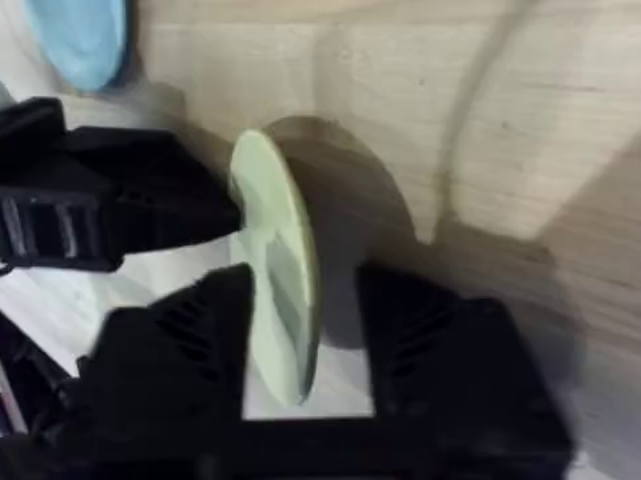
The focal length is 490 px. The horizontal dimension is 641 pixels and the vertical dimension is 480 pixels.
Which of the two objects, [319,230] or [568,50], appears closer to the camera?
[568,50]

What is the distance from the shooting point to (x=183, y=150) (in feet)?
0.842

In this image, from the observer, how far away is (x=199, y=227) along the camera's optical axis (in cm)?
21.8

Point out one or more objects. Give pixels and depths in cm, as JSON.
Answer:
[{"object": "cream plate", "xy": [279, 300], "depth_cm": 19.2}]

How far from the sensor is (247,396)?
12.63 inches

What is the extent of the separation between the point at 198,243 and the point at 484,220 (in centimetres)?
12.4

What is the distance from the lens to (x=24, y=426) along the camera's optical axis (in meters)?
1.334

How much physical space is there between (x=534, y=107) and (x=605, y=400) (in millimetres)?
97

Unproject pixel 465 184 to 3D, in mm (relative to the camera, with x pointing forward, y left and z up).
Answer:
(163, -48, 18)

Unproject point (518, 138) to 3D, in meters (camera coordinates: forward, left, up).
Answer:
(0.147, -0.059, 0.030)

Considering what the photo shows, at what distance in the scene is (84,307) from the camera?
47.0 centimetres

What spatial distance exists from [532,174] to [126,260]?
0.993 ft

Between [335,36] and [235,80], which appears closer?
[335,36]

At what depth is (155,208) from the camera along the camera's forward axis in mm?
207

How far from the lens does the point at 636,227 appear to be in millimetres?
136

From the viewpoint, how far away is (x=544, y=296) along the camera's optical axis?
0.161m

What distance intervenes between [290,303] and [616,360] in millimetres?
105
